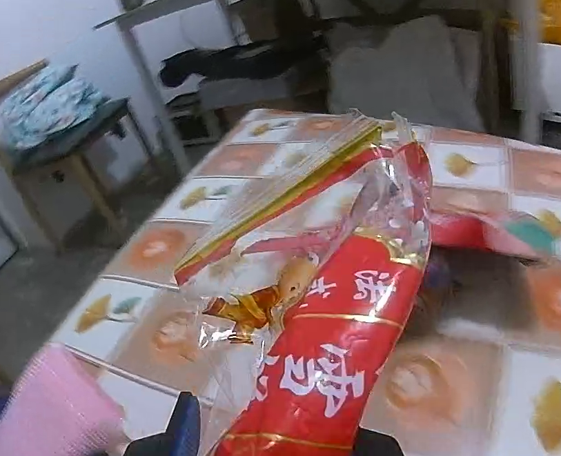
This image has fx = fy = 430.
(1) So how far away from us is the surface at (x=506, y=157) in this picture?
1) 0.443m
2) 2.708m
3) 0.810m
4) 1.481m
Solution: 1) 0.443m
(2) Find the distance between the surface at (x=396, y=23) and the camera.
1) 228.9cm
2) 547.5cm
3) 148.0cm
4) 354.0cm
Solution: 3) 148.0cm
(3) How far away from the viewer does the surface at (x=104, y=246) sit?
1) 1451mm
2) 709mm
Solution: 1) 1451mm
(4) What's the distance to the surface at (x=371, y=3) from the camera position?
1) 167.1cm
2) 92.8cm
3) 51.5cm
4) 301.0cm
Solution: 1) 167.1cm
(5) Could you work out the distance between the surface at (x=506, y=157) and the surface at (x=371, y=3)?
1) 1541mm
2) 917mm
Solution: 1) 1541mm
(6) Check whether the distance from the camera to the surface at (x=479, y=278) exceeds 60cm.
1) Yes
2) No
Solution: 2) No
